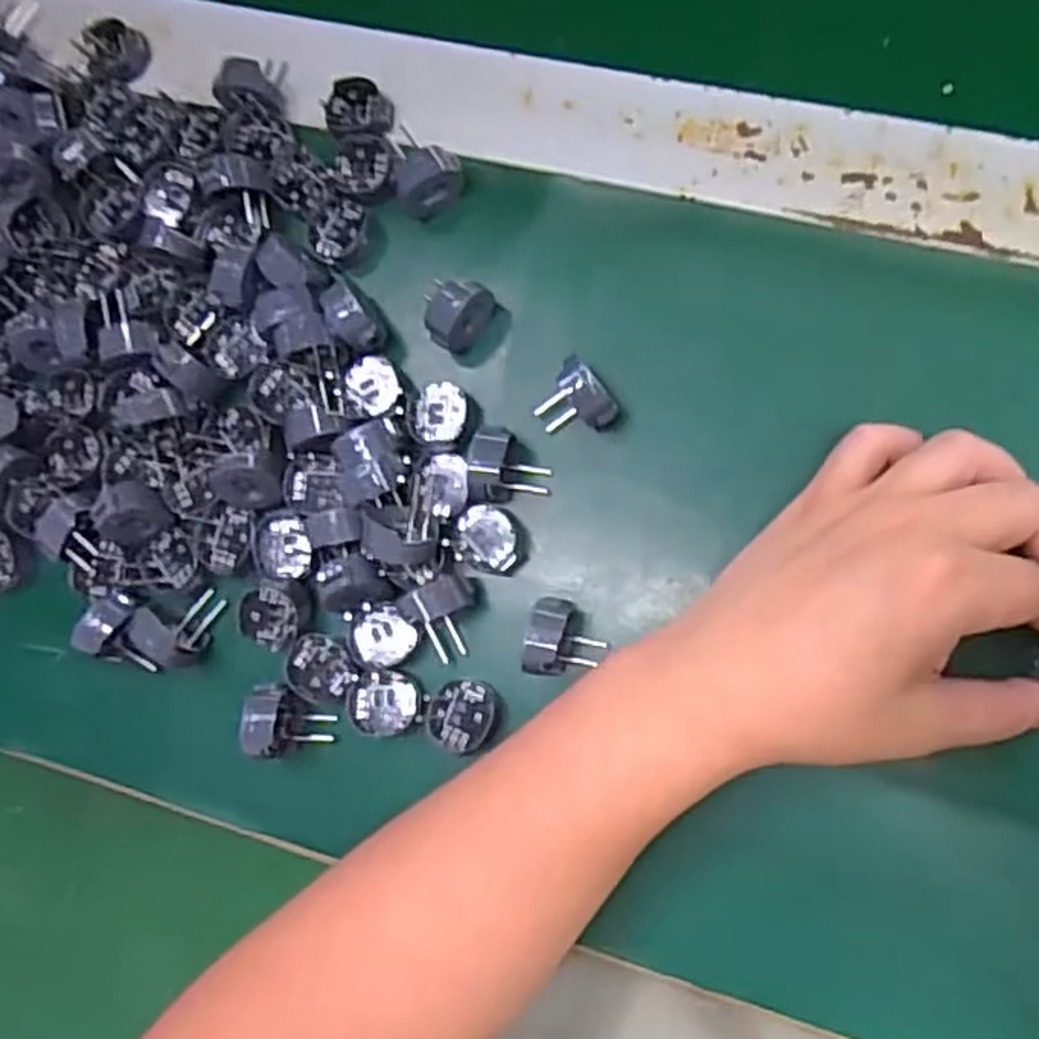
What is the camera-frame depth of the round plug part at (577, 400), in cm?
35.9
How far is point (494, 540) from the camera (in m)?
0.360
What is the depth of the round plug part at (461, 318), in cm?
36.7
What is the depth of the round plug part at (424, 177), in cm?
37.8
